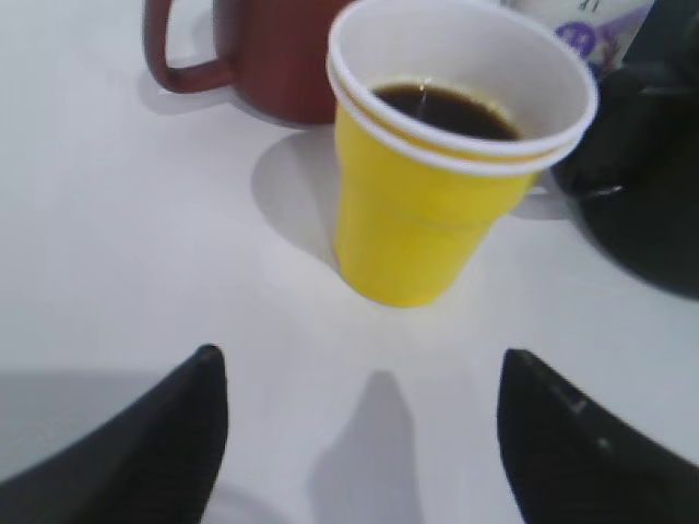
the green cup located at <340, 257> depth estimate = no green cup visible
the cup located at <415, 229> depth from viewpoint = 0.154 m
point-to-point distance the spot at pixel <496, 481>–the spot at pixel <161, 304> = 0.117 m
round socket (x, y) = not in frame
